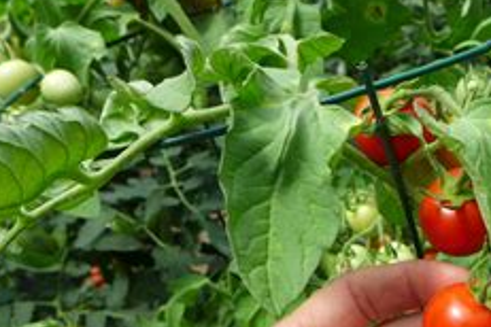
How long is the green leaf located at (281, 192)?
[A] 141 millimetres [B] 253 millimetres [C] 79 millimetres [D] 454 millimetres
C

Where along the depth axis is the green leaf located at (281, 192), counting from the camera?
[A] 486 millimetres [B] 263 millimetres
A

